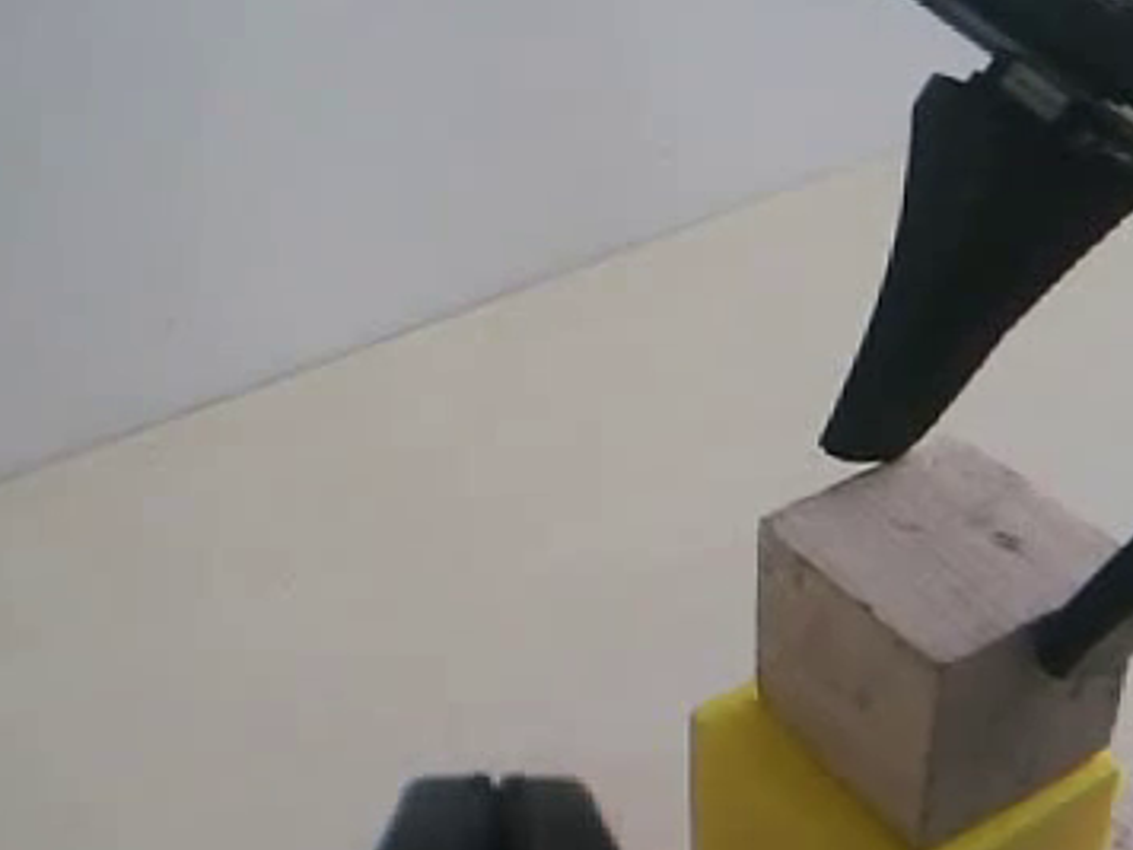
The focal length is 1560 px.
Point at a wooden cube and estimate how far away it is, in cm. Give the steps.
Location: (905, 577)
Edges: (783, 718), (1107, 542)
Size in pixels = √((1107 − 783)² + (718 − 542)²) = 369 px
Real size ≈ 6.9 cm
Distance from the camera = focal length × real size ÷ size in pixels = 1560 × 6.9 ÷ 369 = 29.2 cm
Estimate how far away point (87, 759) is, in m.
0.534
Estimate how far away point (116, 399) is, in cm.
67.5
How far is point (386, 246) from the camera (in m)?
0.706
